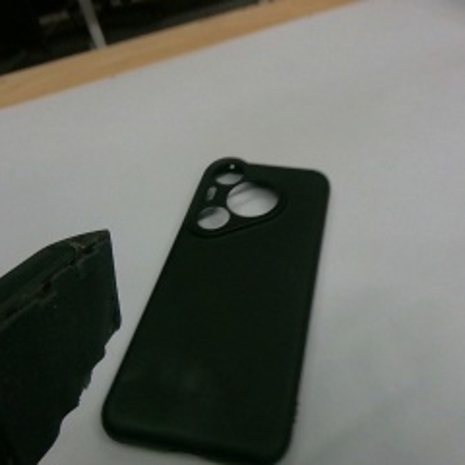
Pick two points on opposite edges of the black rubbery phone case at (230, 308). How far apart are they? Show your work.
Real size ≈ 7.3 cm
Edges: (154, 294), (307, 323)
Apparent size = √((307 − 154)² + (323 − 294)²) = 156 px
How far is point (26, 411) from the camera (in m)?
0.063
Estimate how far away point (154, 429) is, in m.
0.163
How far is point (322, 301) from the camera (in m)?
0.208
